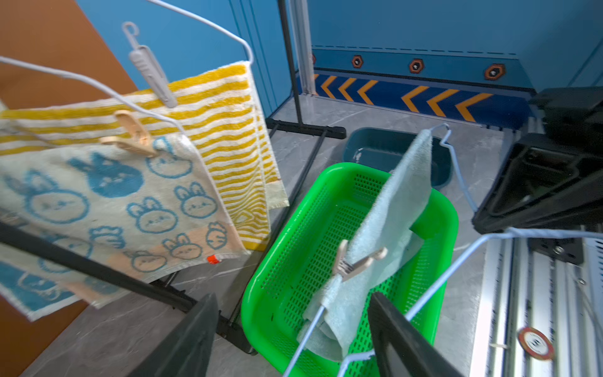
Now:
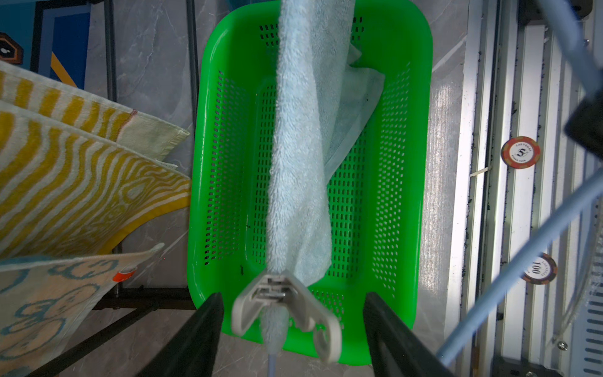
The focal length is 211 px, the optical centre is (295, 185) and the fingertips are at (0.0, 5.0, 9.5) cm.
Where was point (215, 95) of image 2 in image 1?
[317, 193]
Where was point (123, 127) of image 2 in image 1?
[270, 182]
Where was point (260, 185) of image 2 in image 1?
[313, 261]
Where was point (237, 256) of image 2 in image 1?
[274, 304]
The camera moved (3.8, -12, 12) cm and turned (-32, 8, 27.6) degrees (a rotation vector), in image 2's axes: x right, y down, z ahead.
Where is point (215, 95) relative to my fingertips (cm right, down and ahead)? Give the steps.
In image 1: (317, 193)
Lens distortion: small
Without the rotation = (317, 193) rotated by (32, -8, -27.6) degrees = (259, 63)
Disparity in x = 259 - 215 = 44 px
Pixels from centre = 259 - 295 = -36 px
Depth = (focal length × move right - pixels from centre × move ahead) / disparity = (211 × 3.8 - (-36) × 12) / 44 = (801.8 - (-432)) / 44 = 1233.8 / 44 = 28.0 cm
Right of the camera ≈ -10.6 cm
Down from the camera ≈ -11.1 cm
From the fingertips = (right, down, depth) - fingertips = (-10.6, -11.1, 28.0) - (0.0, 5.0, 9.5) = (-10.6, -16.1, 18.5) cm
If I closed now, would that point be between the fingertips? no
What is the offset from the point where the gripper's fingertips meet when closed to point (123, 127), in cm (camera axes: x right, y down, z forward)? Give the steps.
In image 1: (270, 182)
Lens distortion: small
Without the rotation = (270, 182) rotated by (32, -8, -27.6) degrees = (203, 76)
Disparity in x = 203 - 123 = 80 px
Pixels from centre = 203 - 295 = -92 px
Depth = (focal length × move right - pixels from centre × move ahead) / disparity = (211 × 3.8 - (-92) × 12) / 80 = (801.8 - (-1104)) / 80 = 1905.8 / 80 = 23.8 cm
Right of the camera ≈ -19.4 cm
Down from the camera ≈ -6.1 cm
From the fingertips = (right, down, depth) - fingertips = (-19.4, -6.1, 23.8) - (0.0, 5.0, 9.5) = (-19.4, -11.1, 14.3) cm
If I closed now, would that point be between the fingertips? no
